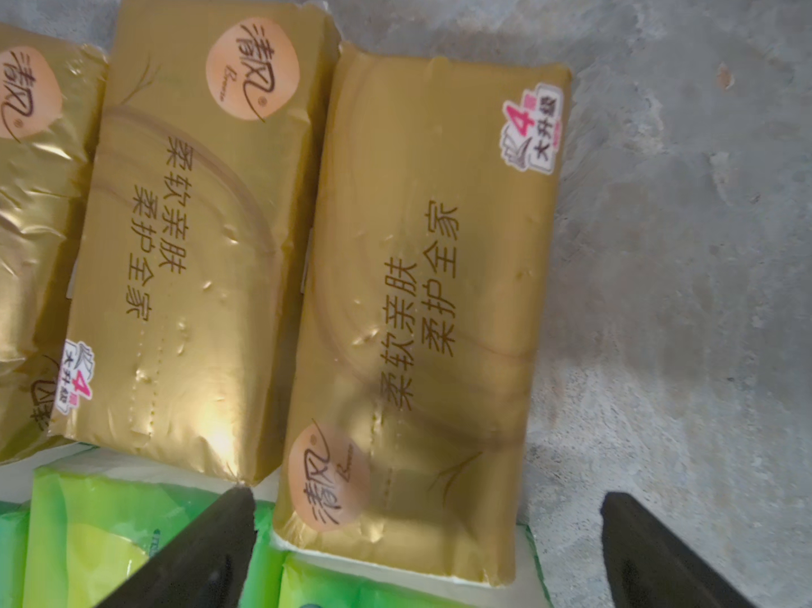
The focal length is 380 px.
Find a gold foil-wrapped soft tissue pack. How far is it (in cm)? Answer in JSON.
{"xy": [177, 368], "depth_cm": 12.7}
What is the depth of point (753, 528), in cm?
17.2
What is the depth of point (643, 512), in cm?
8.2
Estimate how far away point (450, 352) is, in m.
0.116
